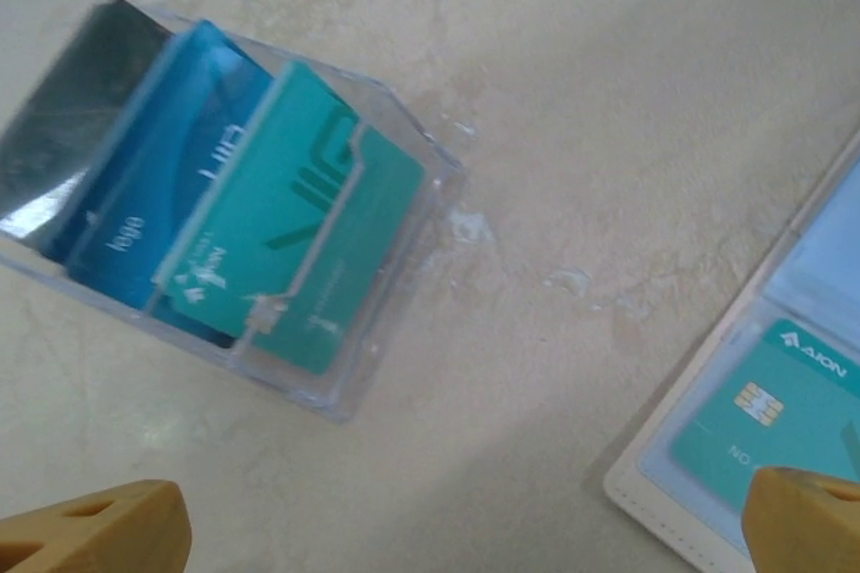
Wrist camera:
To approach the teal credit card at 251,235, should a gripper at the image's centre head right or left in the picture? left
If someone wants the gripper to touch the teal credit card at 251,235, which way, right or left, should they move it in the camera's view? left
